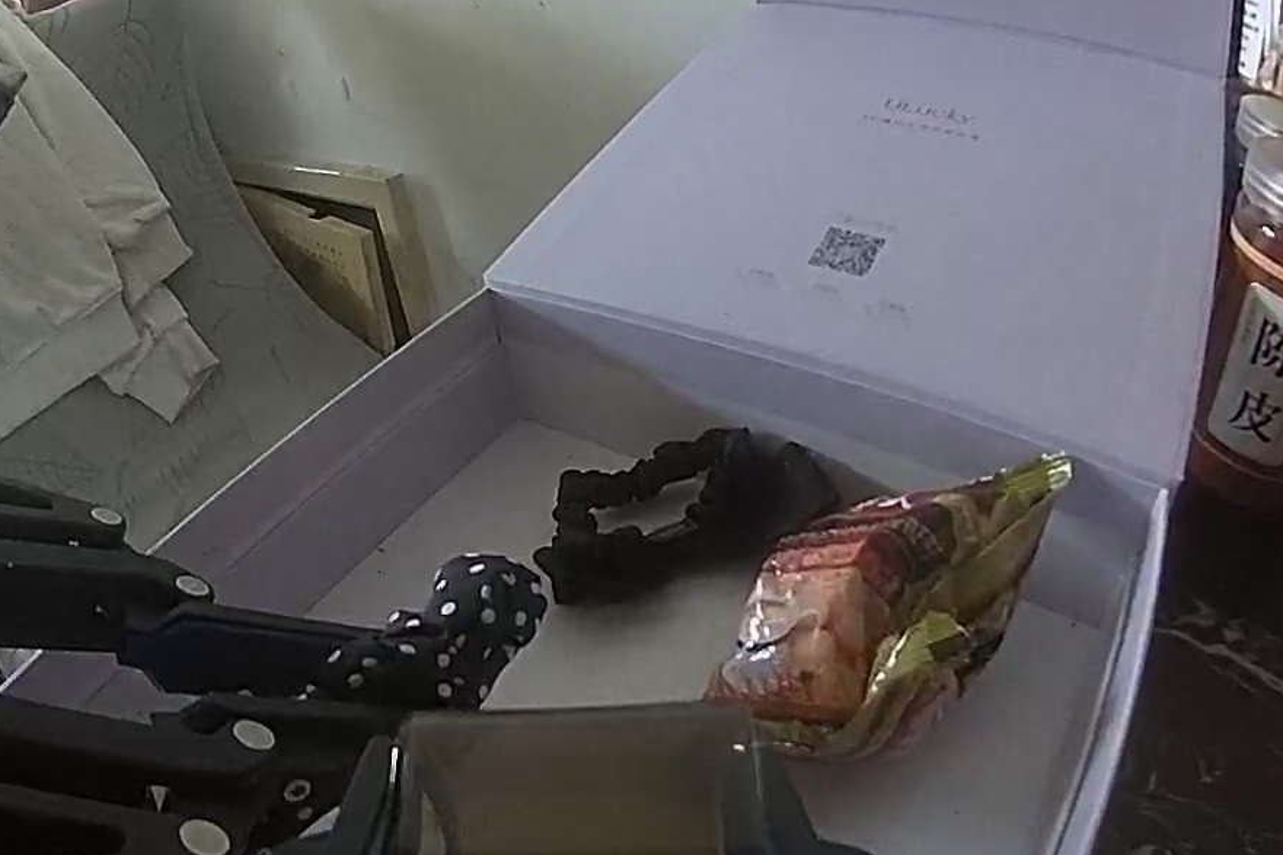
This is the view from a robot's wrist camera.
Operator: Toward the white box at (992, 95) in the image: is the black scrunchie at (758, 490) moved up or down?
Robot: Up.
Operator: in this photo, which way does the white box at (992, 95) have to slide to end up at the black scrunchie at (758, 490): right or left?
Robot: Left.
